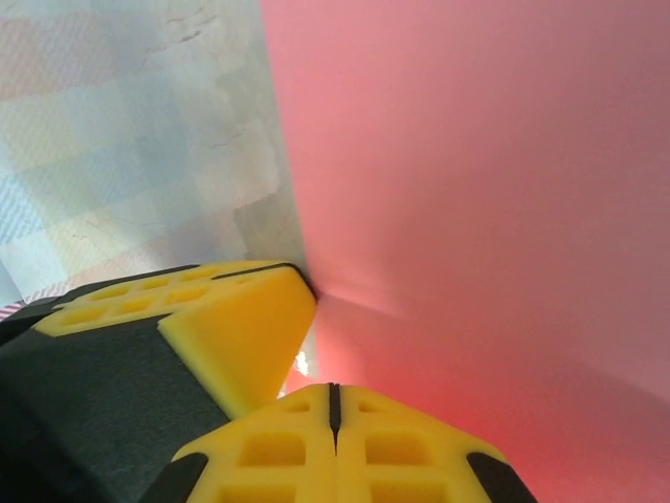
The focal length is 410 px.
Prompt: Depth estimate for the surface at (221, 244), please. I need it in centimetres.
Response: 13.9

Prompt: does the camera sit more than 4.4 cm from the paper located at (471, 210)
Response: Yes.

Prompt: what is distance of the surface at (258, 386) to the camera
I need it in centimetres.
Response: 9.4

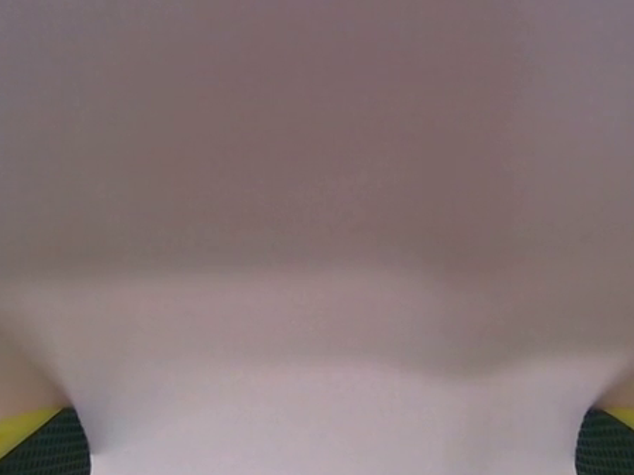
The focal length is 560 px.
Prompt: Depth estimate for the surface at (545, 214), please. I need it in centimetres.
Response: 6.8

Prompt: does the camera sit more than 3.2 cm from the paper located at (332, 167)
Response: Yes.

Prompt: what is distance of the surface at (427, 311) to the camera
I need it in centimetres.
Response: 7.7

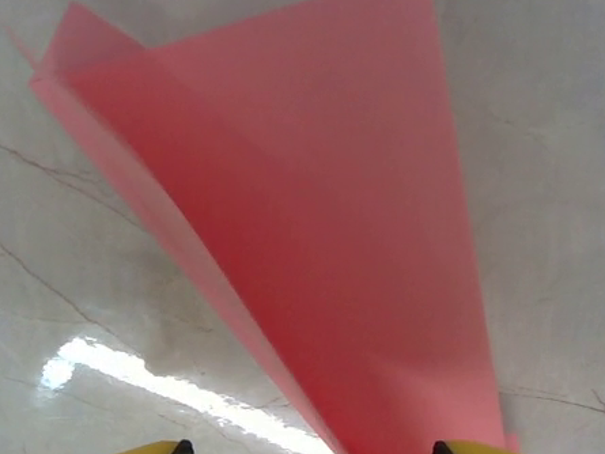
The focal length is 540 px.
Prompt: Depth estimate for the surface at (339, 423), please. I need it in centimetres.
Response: 12.5

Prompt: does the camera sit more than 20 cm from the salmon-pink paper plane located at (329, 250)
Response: No.

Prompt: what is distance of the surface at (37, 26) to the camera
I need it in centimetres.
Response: 10.6

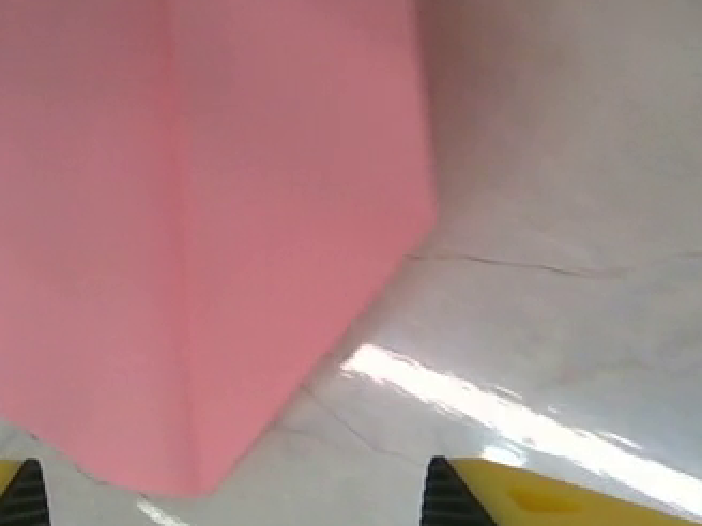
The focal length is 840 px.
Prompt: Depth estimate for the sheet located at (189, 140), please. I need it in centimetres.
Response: 21.6

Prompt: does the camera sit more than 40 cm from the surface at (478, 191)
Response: No.

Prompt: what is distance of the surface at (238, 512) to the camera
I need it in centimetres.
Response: 24.2

